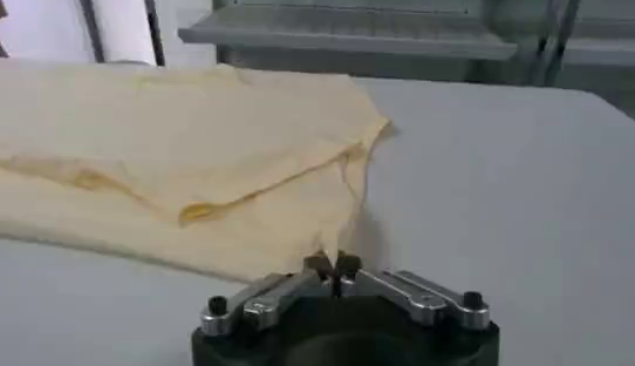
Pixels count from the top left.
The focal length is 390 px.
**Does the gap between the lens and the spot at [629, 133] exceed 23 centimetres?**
Yep

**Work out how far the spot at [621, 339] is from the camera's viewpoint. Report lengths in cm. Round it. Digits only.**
19

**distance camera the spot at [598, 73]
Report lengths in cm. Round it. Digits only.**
130

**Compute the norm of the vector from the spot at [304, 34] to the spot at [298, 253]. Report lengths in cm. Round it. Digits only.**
91

